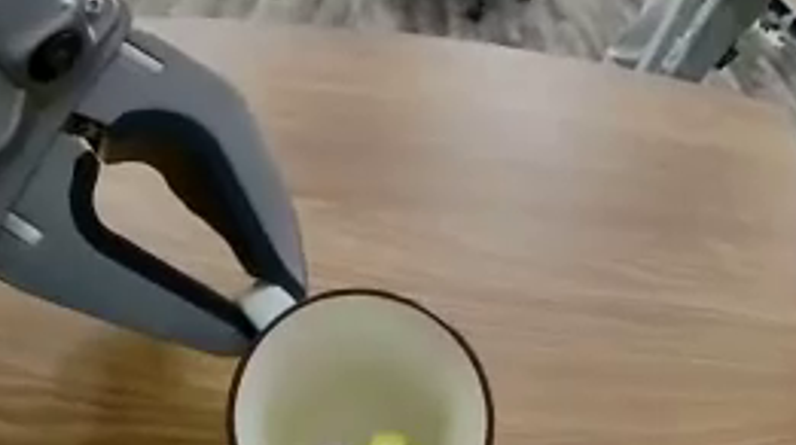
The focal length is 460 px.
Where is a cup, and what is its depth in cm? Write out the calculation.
Location: (358, 379)
Endpoints: (236, 375), (486, 378)
Span in pixels = sqrt((486 - 236)^2 + (378 - 375)^2) = 250 px
Actual span: about 7.6 cm
Depth = focal length * actual span / span in pixels = 460 * 7.6 / 250 = 14.0 cm
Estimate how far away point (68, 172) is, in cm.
13.2
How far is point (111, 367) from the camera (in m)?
0.223
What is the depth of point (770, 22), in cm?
230.5
